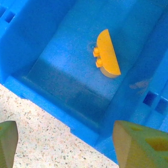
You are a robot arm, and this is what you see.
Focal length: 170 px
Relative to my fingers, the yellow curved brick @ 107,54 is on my right.
